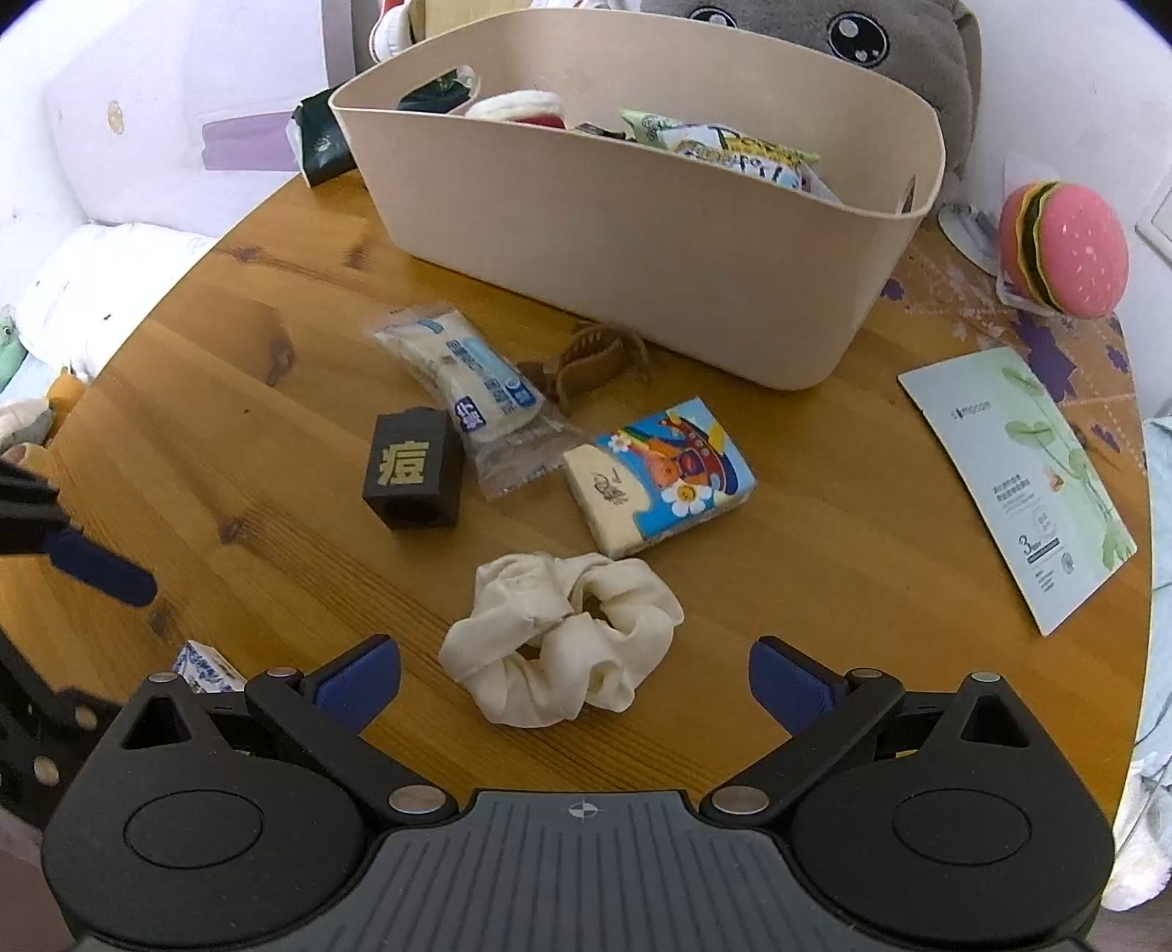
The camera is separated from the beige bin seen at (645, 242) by 7.7 inches.
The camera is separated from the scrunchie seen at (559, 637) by 6.9 inches.
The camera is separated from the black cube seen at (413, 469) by 8.1 inches.
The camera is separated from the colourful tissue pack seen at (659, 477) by 8.3 inches.
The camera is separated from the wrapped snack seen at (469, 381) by 9.2 inches.
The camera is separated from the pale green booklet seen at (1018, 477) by 8.9 inches.
